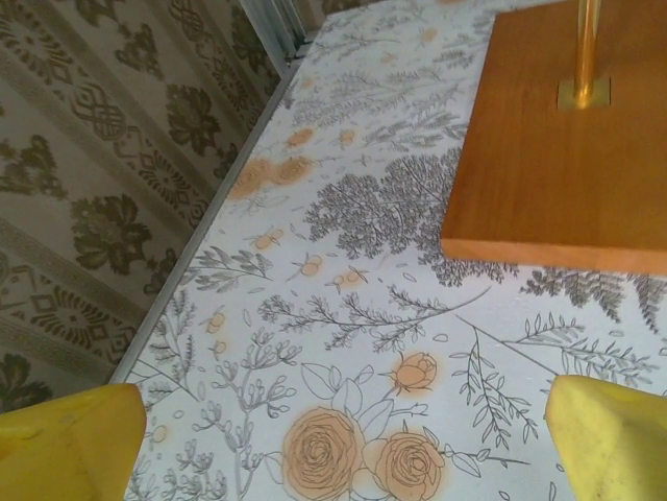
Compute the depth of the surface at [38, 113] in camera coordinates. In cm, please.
28
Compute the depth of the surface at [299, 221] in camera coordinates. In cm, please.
28
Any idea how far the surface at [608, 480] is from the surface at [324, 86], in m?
0.36
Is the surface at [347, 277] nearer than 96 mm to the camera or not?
nope
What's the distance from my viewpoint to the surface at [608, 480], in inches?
3
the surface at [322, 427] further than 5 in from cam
yep
